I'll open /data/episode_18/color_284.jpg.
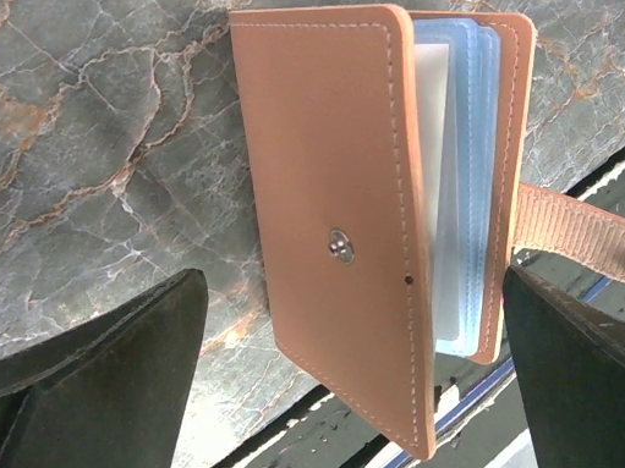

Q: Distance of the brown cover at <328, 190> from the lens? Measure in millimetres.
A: approximately 127 mm
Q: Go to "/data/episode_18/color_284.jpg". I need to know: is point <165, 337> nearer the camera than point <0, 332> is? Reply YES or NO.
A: YES
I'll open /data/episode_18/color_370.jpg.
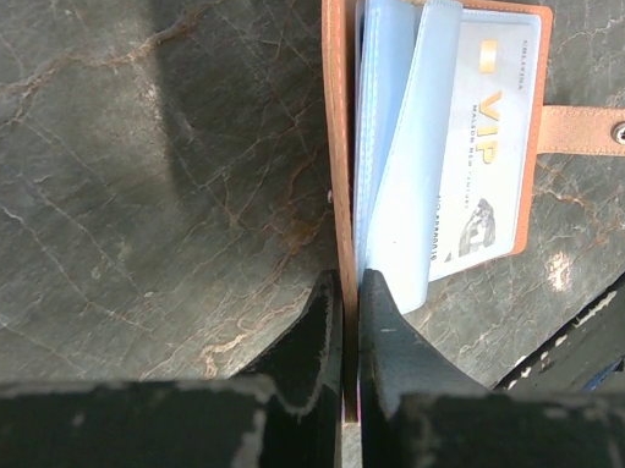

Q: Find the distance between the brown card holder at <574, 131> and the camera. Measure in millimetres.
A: approximately 219 mm
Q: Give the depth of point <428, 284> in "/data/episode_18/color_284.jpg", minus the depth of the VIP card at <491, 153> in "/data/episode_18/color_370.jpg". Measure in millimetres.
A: -82 mm
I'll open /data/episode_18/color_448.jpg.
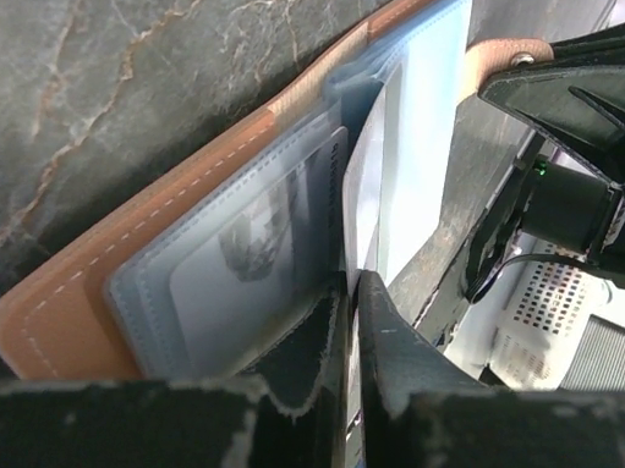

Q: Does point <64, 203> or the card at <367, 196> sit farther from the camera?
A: the card at <367, 196>
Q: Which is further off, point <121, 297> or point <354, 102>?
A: point <354, 102>
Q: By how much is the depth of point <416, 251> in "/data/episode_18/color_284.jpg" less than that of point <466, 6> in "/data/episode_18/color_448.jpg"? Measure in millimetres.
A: 47 mm
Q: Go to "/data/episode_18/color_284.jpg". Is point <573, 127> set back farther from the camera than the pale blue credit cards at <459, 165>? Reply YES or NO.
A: YES
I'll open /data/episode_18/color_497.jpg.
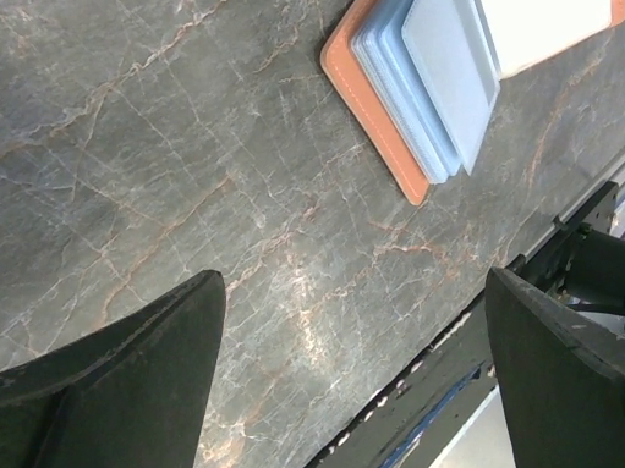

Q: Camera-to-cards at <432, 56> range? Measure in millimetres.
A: approximately 207 mm
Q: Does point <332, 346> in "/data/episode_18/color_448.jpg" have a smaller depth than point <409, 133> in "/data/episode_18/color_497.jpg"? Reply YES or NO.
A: YES
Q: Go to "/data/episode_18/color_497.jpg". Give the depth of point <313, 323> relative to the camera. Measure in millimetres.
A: approximately 246 mm
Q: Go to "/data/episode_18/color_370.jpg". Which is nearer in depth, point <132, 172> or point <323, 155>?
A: point <132, 172>
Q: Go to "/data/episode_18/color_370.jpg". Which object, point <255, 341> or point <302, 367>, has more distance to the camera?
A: point <255, 341>
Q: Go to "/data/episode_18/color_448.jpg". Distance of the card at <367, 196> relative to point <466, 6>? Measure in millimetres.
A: approximately 66 mm
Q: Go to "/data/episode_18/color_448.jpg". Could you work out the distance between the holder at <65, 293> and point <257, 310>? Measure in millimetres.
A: approximately 45 mm
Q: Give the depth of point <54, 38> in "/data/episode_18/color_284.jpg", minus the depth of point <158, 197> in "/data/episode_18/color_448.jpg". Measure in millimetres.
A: 45 mm
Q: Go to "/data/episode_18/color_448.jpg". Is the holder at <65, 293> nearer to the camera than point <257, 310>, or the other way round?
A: the holder at <65, 293>
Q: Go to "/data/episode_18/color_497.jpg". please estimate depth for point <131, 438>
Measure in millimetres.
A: approximately 91 mm
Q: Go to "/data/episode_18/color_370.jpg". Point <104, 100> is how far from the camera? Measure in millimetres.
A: approximately 129 mm
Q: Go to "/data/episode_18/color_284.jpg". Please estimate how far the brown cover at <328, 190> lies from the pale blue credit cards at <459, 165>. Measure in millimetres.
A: approximately 32 mm
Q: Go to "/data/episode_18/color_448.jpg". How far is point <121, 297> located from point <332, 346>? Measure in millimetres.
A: approximately 35 mm
